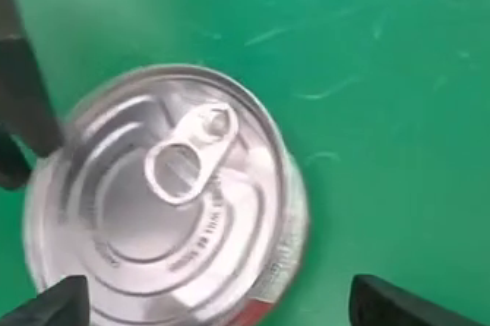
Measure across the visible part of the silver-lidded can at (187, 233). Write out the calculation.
Actual size ≈ 8.5 cm
Edges: (70, 119), (269, 312)
Size in pixels = √((269 - 70)² + (312 - 119)²) = 277 px
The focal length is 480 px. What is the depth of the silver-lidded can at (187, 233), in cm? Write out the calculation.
Distance from the camera = focal length · actual size / size in pixels = 480 · 8.5 / 277 = 14.7 cm
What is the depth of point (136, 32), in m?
0.197
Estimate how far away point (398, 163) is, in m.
0.143
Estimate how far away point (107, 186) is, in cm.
14.6
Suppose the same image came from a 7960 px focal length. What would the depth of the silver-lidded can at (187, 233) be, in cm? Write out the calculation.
Distance from the camera = focal length · actual size / size in pixels = 7960 · 8.5 / 277 = 244.3 cm
